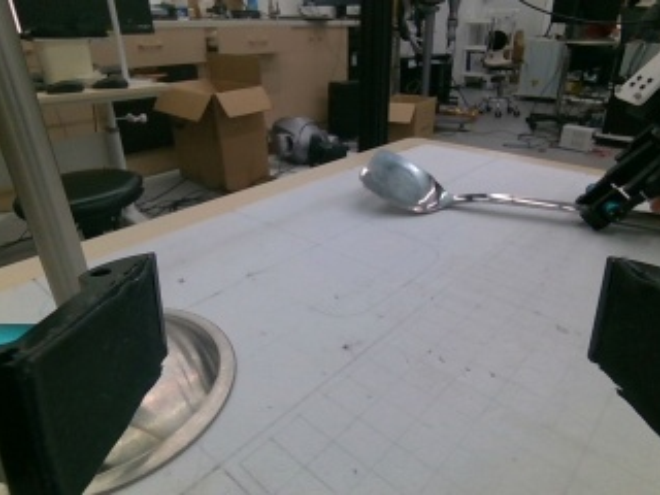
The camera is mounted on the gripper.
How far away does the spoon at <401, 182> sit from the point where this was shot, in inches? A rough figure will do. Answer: 19 in
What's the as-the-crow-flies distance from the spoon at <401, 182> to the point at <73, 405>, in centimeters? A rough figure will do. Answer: 44 cm
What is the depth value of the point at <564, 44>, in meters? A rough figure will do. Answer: 3.92 m
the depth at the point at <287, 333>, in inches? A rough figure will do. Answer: 12 in
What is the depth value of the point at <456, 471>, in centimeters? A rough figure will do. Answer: 20 cm
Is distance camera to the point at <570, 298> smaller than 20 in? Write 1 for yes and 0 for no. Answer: 1
